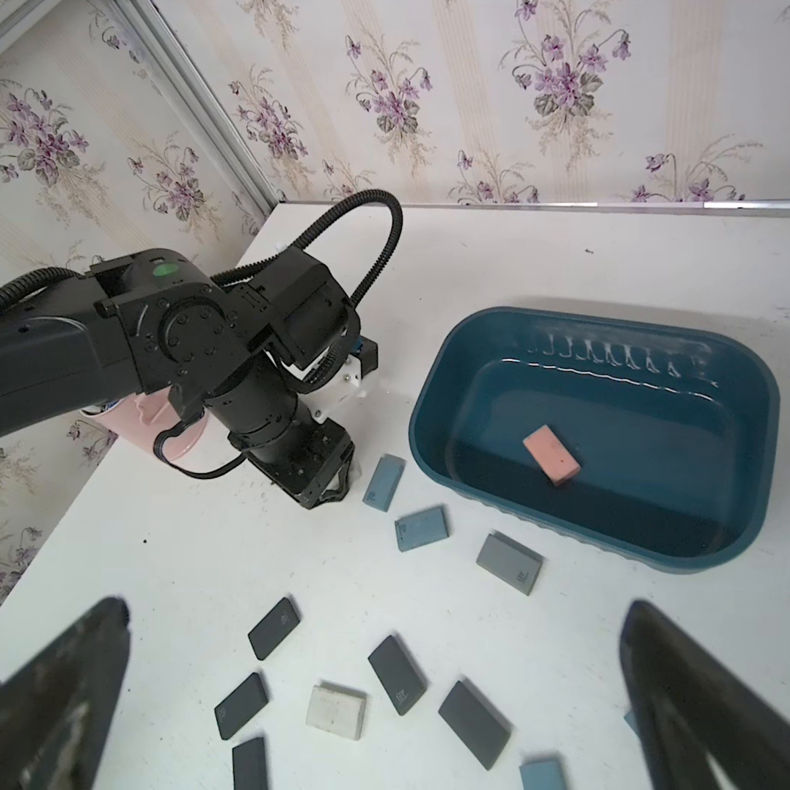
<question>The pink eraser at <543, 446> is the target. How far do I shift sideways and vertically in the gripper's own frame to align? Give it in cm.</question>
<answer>right by 15.0 cm and down by 17.0 cm</answer>
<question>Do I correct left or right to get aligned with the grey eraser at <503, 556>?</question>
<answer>right</answer>
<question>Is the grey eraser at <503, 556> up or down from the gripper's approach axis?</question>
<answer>down</answer>
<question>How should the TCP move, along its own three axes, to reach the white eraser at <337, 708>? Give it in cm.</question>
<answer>left by 2.2 cm, down by 31.9 cm and forward by 16.4 cm</answer>
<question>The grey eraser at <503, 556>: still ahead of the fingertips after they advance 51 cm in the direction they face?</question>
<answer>nope</answer>
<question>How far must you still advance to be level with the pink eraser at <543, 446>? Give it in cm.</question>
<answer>approximately 28.0 cm</answer>
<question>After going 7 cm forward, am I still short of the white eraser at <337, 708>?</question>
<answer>yep</answer>
